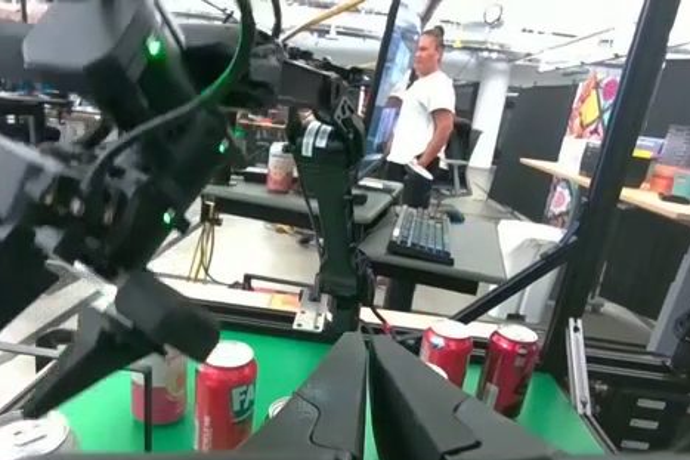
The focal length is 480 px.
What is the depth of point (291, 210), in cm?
115.9
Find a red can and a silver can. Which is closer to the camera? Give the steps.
Red can: pixel (225, 377), depth ≈ 48.7 cm
Silver can: pixel (12, 438), depth ≈ 29.6 cm
Comparison: 29.6 < 48.7
Closer: silver can
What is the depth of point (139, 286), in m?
0.25
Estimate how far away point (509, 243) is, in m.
2.95
